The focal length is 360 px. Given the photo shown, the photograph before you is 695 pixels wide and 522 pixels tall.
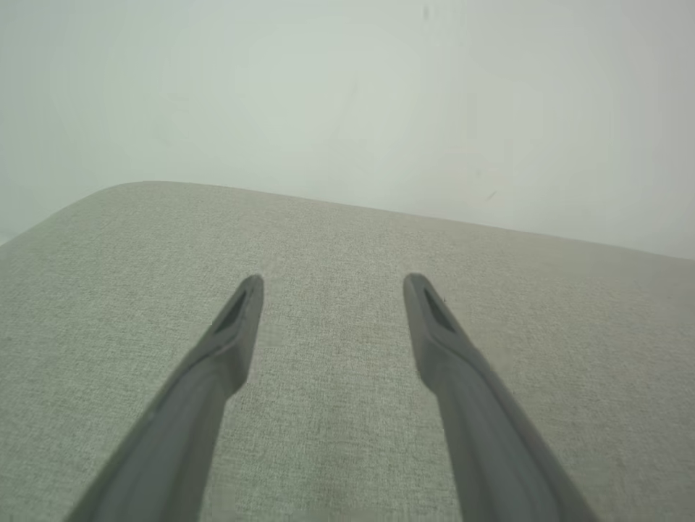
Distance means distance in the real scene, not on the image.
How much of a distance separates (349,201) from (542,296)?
40.0cm

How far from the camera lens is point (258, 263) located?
0.305 metres

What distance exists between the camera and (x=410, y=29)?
52.4 cm

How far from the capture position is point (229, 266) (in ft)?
0.971

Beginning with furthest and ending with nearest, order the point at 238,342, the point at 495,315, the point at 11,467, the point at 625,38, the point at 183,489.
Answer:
the point at 625,38 > the point at 495,315 > the point at 11,467 > the point at 238,342 > the point at 183,489

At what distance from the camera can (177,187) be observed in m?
0.469

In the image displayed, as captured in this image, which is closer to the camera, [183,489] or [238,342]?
[183,489]

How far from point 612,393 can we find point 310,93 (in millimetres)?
544

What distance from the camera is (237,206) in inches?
16.24

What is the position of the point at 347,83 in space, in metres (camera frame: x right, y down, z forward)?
(-0.001, -0.282, 0.558)

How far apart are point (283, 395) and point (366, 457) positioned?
0.190 ft

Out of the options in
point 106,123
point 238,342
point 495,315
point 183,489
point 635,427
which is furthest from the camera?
point 106,123

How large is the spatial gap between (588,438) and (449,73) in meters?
0.524

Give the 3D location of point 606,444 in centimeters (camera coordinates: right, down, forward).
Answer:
(15.7, 11.1, 20.7)

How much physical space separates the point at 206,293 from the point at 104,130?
1.725ft

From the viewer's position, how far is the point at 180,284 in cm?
26.9

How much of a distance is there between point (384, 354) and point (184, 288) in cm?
16.1

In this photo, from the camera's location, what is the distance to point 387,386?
0.216 m

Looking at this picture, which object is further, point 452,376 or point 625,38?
point 625,38

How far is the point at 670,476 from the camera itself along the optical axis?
0.196 meters

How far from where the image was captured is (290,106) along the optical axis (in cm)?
57.4

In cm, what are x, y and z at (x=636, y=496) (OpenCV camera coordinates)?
(16.1, 13.1, 18.6)

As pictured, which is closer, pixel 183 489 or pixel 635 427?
pixel 183 489
